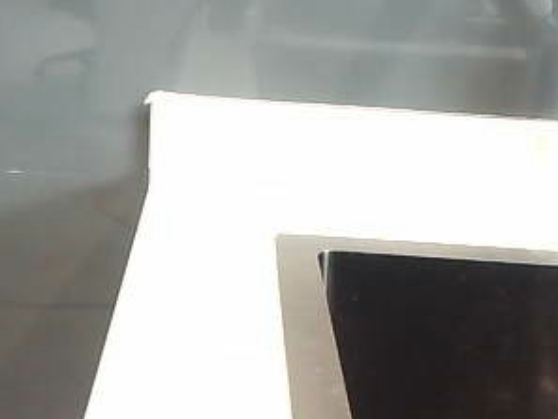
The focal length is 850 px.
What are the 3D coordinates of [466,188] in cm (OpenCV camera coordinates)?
(13.9, -1.5, 63.8)

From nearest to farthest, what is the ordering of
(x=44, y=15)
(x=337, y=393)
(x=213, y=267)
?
(x=337, y=393) → (x=213, y=267) → (x=44, y=15)

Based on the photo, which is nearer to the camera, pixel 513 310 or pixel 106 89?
pixel 513 310

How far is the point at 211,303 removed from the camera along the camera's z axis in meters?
0.42

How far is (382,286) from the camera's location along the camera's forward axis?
1.635 feet

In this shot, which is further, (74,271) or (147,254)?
(74,271)

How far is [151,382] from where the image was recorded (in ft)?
1.14

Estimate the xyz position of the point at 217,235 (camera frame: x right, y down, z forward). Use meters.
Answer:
(-0.037, 0.016, 0.511)

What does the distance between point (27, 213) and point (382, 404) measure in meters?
0.30

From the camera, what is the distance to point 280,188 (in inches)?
24.07

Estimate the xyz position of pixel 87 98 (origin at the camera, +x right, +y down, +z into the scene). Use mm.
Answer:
(-137, -79, 605)

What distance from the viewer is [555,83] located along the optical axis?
0.64m

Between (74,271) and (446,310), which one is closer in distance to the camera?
(446,310)

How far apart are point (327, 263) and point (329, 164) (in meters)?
0.15

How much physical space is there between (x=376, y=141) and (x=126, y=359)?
317 mm

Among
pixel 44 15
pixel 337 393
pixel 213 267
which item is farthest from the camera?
pixel 44 15

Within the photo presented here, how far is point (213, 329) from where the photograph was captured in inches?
15.60

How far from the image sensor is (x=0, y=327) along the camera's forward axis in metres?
0.65

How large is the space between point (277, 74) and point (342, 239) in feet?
0.56

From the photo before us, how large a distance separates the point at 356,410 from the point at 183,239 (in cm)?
15.0

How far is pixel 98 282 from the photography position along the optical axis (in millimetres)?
649

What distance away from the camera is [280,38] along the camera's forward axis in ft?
2.02
